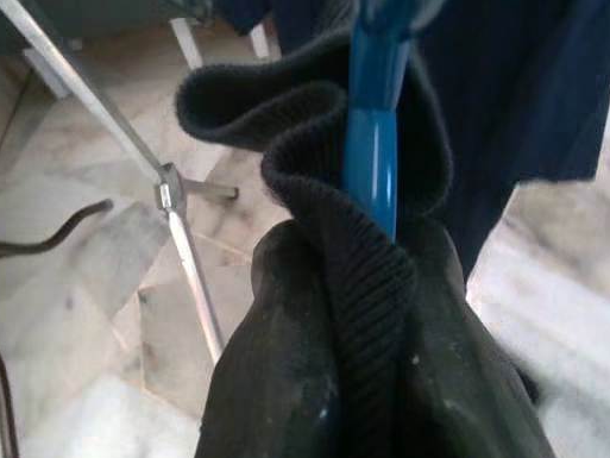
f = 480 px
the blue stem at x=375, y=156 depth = 7.0 cm
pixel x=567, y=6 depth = 28.1 cm
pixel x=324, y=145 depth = 7.5 cm
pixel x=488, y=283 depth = 83.4 cm
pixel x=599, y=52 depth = 30.5 cm
